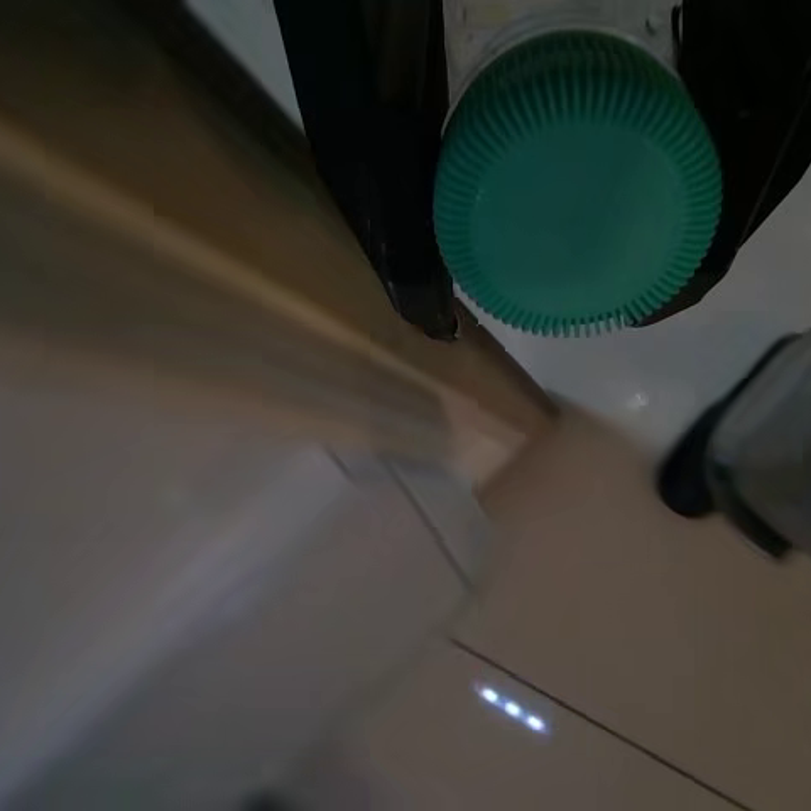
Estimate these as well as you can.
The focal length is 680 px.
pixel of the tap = no tap visible
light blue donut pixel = not visible
